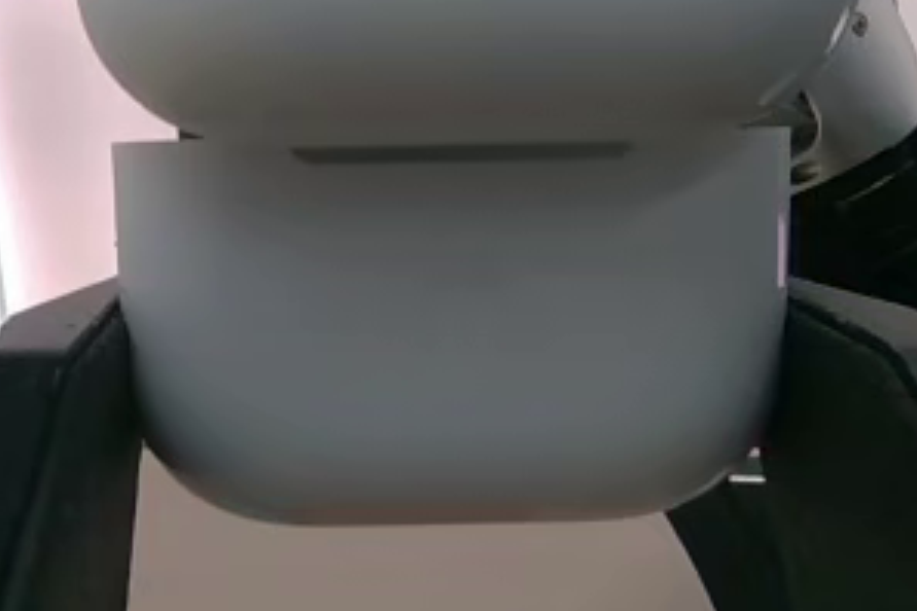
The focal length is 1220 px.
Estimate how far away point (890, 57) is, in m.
0.295
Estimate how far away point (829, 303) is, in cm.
8.7
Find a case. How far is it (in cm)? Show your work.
Pixel: (458, 347)
Endpoints: (117, 175), (793, 160)
Apparent span = √((793 - 117)² + (175 - 160)²) = 676 px
Actual span ≈ 4.9 cm
Depth = focal length · actual span / apparent span = 1220 · 4.9 / 676 = 8.8 cm
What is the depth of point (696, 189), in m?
0.085
